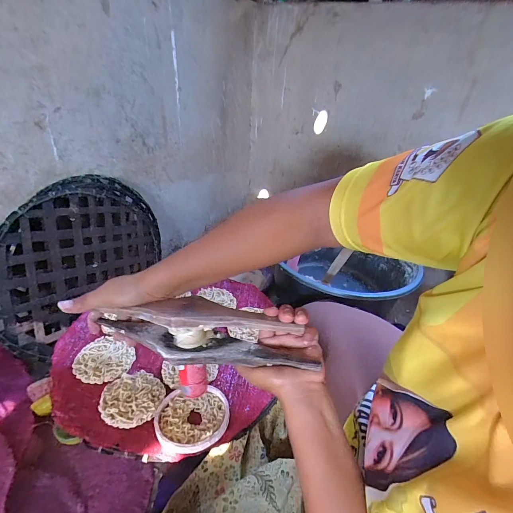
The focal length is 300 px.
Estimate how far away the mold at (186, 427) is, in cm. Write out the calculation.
Edge pixels: (153, 421), (229, 421)
Physical span ≈ 9.2 cm
Apparent span = 229 − 153 = 76 px
Distance = focal length × physical span / apparent span = 300 × 9.2 / 76 = 36.3 cm
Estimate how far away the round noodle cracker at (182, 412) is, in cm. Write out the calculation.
Edge pixels: (159, 417), (224, 417)
Physical span ≈ 7.8 cm
Apparent span = 224 − 159 = 65 px
Distance = focal length × physical span / apparent span = 300 × 7.8 / 65 = 36.0 cm
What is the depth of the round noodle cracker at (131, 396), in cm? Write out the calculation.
Edge pixels: (99, 398), (164, 398)
Physical span ≈ 8.3 cm
Apparent span = 164 − 99 = 65 px
Distance = focal length × physical span / apparent span = 300 × 8.3 / 65 = 38.3 cm
